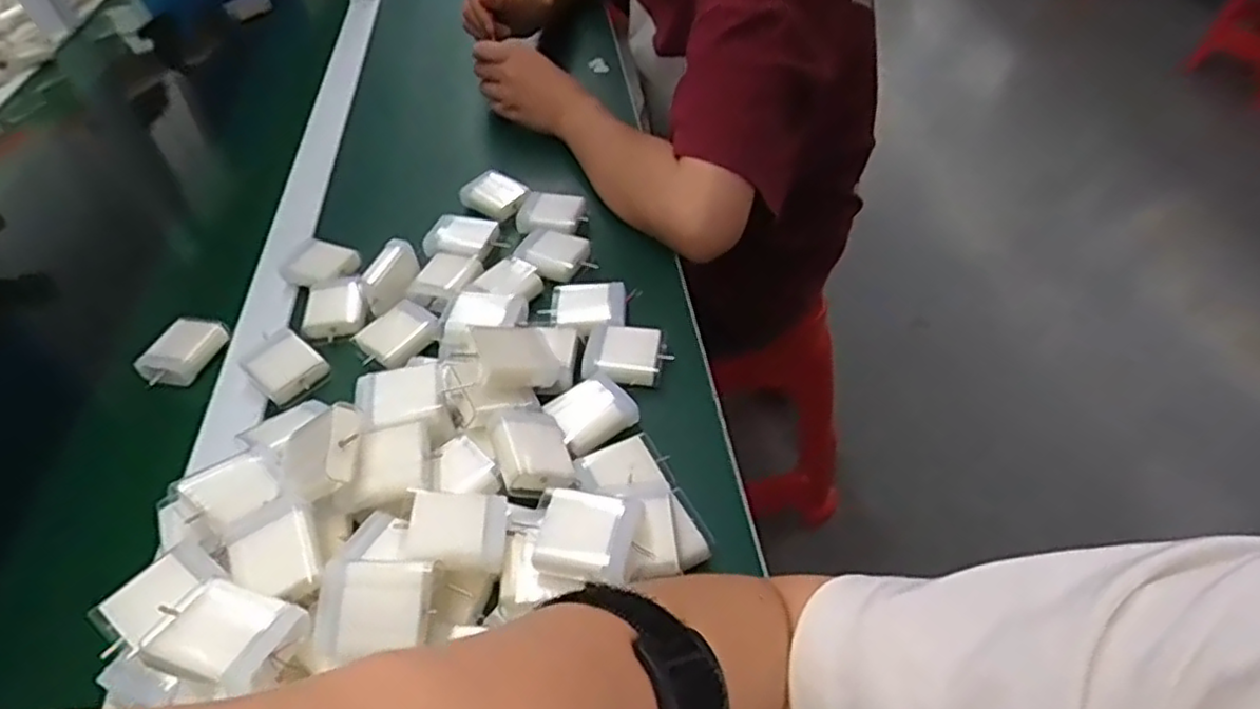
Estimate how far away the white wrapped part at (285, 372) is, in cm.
50.4
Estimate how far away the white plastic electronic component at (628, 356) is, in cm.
48.9
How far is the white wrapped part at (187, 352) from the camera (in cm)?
53.2
